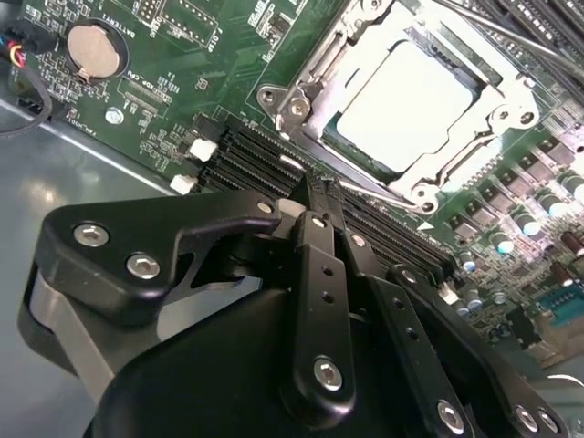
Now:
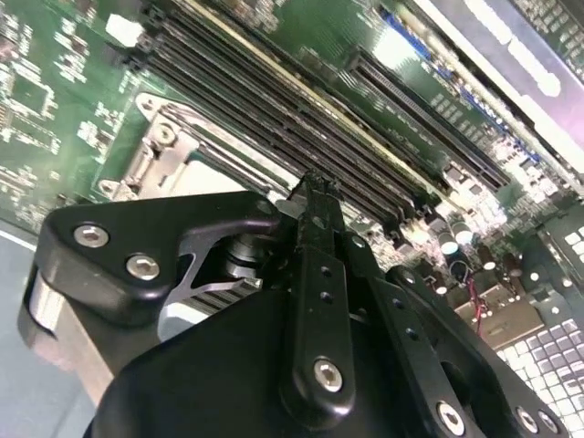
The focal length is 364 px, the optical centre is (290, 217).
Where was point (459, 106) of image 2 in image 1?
out of view
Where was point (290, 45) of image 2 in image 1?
out of view
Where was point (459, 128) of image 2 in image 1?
out of view
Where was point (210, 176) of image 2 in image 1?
[415, 66]
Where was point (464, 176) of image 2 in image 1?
out of view
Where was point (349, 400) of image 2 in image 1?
on the gripper
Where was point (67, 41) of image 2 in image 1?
out of view
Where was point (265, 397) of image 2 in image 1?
on the gripper
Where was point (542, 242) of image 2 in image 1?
out of view
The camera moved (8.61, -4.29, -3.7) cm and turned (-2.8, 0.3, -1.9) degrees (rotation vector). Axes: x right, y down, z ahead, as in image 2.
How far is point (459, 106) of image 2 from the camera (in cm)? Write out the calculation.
Same point in image 1: out of view, so can't triangulate
Depth ≈ 14.9 cm
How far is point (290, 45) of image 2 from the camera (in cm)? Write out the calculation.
Same point in image 1: out of view, so can't triangulate
Depth ≈ 13.9 cm
